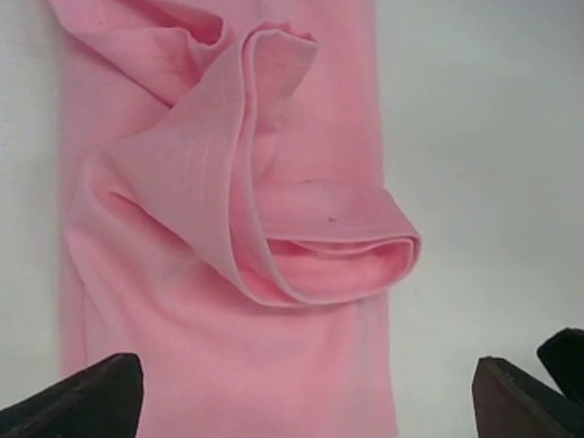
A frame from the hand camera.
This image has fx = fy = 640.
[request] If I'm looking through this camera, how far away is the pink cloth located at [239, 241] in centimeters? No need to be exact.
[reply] around 24 cm
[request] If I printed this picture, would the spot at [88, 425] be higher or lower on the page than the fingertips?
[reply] lower
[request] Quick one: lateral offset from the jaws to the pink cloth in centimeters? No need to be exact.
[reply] 3 cm to the left
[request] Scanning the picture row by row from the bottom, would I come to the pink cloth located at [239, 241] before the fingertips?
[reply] no
